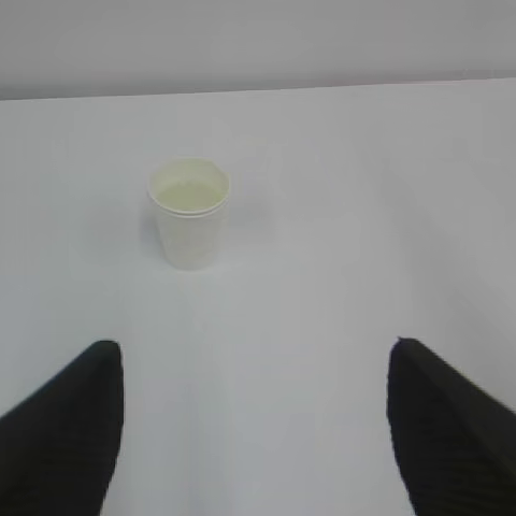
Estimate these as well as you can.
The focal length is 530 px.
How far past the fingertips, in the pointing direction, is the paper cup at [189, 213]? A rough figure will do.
Roughly 30 cm
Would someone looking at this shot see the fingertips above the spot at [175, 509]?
Yes
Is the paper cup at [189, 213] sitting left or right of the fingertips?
Left
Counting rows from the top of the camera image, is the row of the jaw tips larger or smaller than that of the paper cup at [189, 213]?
Larger
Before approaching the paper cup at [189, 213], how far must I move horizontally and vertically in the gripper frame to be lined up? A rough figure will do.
Left: 5 cm, down: 6 cm
